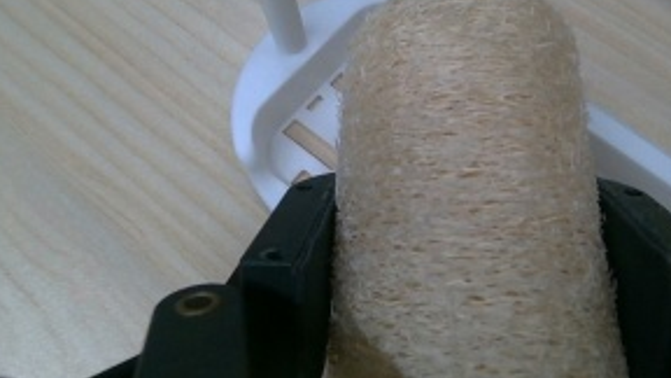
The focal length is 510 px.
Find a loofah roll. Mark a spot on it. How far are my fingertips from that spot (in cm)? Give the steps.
Where the fingertips would meet: pixel (451, 204), depth ≈ 11.2 cm
Loofah roll: pixel (478, 362), depth ≈ 6.2 cm
Forward = object depth - fingertip depth = 6.2 - 11.2 = -5.0 cm
Right of the fingertips ≈ -0.1 cm
Down from the fingertips ≈ 1.7 cm
Distance = √(forward² + right² + down²) = √((-5.0)² + (-0.1)² + 1.7²) = 5.3 cm
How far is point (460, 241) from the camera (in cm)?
6.5
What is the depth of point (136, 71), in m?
0.14
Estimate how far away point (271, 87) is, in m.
0.12
